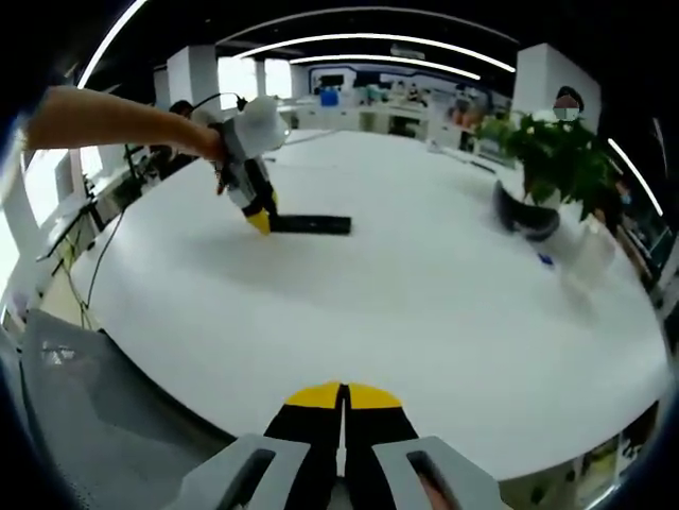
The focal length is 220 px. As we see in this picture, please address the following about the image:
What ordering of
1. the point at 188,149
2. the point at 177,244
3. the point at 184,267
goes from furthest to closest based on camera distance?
the point at 177,244, the point at 184,267, the point at 188,149

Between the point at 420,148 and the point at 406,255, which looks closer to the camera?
the point at 406,255

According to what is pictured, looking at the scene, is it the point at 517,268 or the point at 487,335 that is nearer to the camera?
the point at 487,335

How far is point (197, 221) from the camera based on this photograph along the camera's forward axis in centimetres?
38.1

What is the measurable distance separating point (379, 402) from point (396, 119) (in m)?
3.437

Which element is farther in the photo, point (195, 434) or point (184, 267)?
point (184, 267)

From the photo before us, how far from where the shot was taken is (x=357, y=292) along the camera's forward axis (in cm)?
26.5

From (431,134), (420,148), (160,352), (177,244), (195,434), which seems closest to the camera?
(195,434)

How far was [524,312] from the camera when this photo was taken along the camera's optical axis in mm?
237

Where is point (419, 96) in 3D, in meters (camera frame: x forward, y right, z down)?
(2.937, 1.422, -3.226)

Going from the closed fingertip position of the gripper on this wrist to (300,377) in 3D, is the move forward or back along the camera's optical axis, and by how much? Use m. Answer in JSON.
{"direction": "forward", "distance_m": 0.065}

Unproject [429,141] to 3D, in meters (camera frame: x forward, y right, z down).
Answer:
(0.739, 0.353, -0.531)

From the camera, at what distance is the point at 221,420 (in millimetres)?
154

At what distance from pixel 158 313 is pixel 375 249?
1.066ft

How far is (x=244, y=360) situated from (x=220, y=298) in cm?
9.6

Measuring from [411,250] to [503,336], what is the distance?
0.180 metres

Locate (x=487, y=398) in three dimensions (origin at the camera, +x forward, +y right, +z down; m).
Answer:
(0.168, 0.150, 0.128)

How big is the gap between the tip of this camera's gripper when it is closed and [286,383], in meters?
0.098

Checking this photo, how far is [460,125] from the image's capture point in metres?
1.875

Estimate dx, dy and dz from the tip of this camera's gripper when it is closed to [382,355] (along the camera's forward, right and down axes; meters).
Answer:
(0.083, 0.030, 0.025)

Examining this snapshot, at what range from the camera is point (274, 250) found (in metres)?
0.316

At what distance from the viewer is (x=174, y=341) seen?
0.205 metres

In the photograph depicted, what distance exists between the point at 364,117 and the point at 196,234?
265.8cm

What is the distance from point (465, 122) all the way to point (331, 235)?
2685 millimetres

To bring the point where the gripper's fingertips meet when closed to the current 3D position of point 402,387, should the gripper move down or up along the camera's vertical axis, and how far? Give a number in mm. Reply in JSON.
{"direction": "down", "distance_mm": 51}

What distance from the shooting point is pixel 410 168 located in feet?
1.884

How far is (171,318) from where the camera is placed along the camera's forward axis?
0.744 feet
